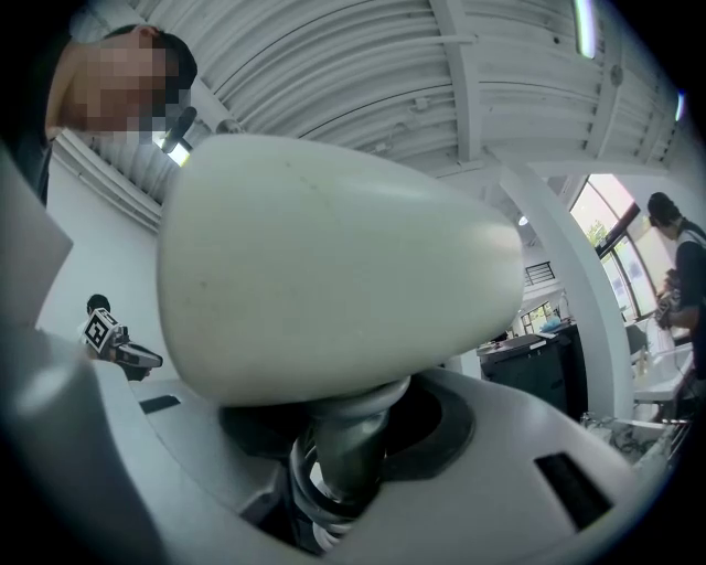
- Depth reading at the surface at <382, 264>? (in centimetres)
- 5 centimeters.
- Depth reading at the surface at <460, 171>? (in centimetres)
- 110 centimeters.
- Depth reading at the surface at <389, 190>? (in centimetres)
- 5 centimeters.
- Depth reading at the surface at <340, 285>? (in centimetres)
- 4 centimeters.
- Depth reading at the surface at <459, 151>? (in centimetres)
- 112 centimeters.
- Depth reading at the surface at <377, 134>? (in centimetres)
- 110 centimeters.
- Quick one: depth of the surface at <247, 174>? (in centimetres)
- 4 centimeters.
- Could you tell me how far apart the surface at <377, 134> and the surface at <340, 285> really are? (in centimetres)
- 160 centimeters.
